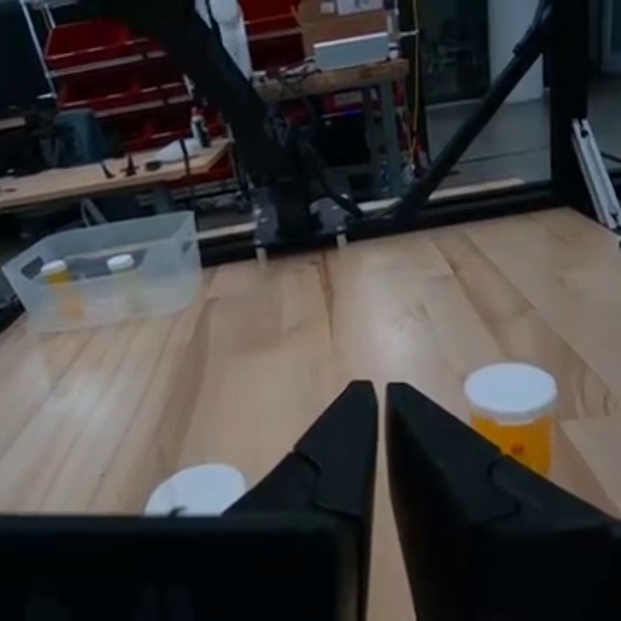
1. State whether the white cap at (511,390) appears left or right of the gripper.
right
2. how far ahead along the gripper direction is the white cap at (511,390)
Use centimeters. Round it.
16 cm
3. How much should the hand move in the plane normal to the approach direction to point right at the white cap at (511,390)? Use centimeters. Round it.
right 8 cm, then down 8 cm
